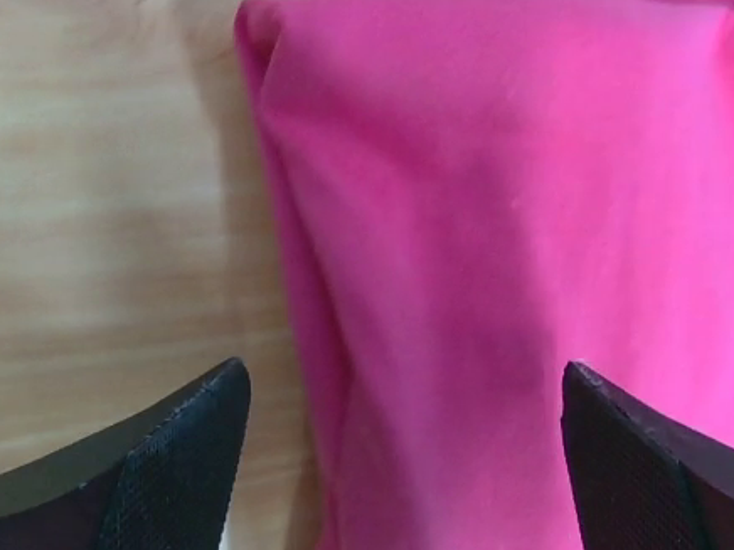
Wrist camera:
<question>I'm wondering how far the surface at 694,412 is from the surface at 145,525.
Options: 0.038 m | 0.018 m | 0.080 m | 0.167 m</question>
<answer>0.167 m</answer>
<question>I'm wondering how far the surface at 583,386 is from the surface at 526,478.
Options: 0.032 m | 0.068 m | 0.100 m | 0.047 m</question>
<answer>0.032 m</answer>
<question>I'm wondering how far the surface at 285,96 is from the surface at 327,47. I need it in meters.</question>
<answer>0.012 m</answer>
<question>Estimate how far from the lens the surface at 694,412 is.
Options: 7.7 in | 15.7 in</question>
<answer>7.7 in</answer>
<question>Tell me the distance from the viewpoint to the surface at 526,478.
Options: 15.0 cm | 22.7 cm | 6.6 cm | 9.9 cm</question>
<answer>15.0 cm</answer>
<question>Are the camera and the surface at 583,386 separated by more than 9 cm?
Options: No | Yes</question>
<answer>Yes</answer>
